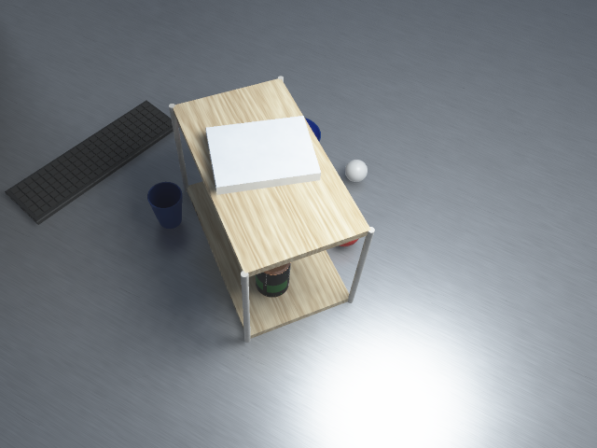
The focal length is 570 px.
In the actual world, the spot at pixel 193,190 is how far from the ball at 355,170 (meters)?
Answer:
About 0.40 meters
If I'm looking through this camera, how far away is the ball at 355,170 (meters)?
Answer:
About 1.40 meters
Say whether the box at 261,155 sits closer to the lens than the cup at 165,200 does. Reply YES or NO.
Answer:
YES
